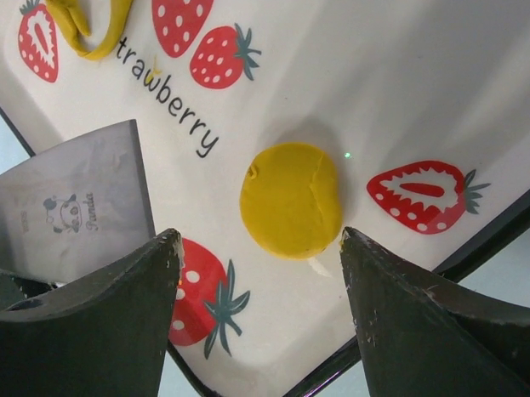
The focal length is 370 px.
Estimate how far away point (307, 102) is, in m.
0.17
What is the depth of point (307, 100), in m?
0.17
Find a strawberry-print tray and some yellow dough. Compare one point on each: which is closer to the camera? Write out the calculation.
Strawberry-print tray: at (447, 86), depth ≈ 14.3 cm
Yellow dough: at (289, 205), depth ≈ 16.8 cm
Compare the depths: 14.3 < 16.8
Answer: strawberry-print tray
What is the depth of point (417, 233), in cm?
15.3
